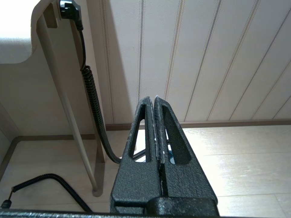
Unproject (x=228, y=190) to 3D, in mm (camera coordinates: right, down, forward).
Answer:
(345, 340, 836)

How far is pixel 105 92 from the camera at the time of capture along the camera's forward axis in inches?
34.37

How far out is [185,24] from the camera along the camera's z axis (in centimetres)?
66.3

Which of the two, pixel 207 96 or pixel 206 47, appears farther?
pixel 207 96

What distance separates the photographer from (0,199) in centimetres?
77.4

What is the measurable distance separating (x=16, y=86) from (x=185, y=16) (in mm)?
658

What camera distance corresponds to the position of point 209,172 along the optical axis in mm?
895

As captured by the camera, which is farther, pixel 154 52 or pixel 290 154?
pixel 290 154

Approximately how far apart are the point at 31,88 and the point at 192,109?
728 mm

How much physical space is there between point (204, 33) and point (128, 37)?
26.8 centimetres

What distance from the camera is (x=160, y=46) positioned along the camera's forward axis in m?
0.716

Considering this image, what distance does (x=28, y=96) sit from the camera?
737mm

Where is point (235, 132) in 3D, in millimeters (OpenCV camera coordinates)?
(454, 121, 1018)

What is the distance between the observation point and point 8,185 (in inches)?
31.68

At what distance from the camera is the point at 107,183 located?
2.681 ft

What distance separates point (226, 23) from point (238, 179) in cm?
64.1

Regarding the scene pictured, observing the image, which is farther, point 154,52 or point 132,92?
point 132,92
